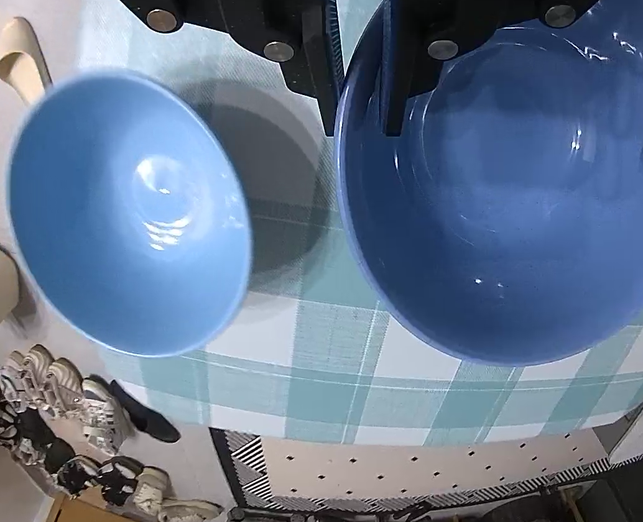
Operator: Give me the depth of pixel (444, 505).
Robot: 1.280 m
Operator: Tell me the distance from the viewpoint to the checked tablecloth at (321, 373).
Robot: 0.334 m
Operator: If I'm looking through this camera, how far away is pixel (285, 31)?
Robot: 0.069 m
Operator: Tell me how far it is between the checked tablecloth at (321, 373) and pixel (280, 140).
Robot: 0.203 m
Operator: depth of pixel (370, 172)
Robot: 0.138 m
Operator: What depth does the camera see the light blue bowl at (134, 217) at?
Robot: 0.264 m
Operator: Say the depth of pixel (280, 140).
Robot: 0.245 m
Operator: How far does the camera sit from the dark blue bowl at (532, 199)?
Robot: 0.171 m
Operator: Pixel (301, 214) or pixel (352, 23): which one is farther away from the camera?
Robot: pixel (301, 214)
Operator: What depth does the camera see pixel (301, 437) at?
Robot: 0.378 m
